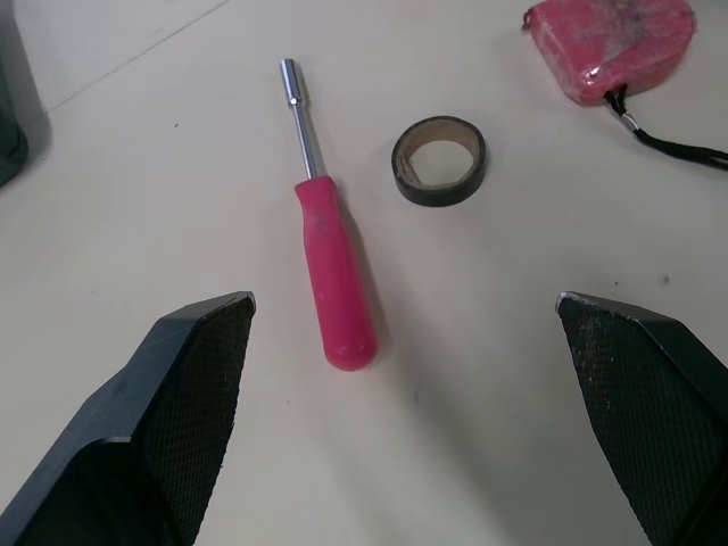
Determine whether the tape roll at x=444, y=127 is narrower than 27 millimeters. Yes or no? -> No.
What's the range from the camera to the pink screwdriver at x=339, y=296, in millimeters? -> The depth is 179 millimeters.
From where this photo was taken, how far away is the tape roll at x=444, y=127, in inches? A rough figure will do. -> Depth: 8 inches.
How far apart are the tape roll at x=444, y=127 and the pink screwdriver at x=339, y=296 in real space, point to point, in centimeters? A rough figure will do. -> ~10 centimeters
